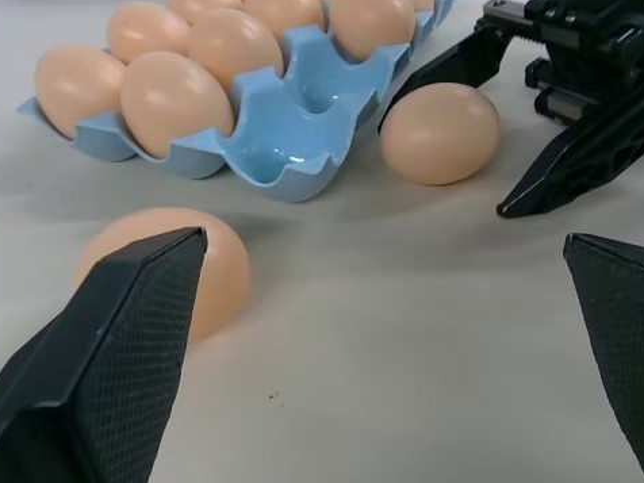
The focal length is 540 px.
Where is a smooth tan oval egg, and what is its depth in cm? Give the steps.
Pixel: (76, 77)
Endpoints: (41, 108), (115, 58)
Span in pixels = √((115 - 41)² + (108 - 58)²) = 89 px
Actual span ≈ 3.9 cm
Distance = focal length × actual span / span in pixels = 540 × 3.9 / 89 = 23.7 cm
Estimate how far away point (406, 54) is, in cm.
25.6
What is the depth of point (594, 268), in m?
0.093
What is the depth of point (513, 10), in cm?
24.4
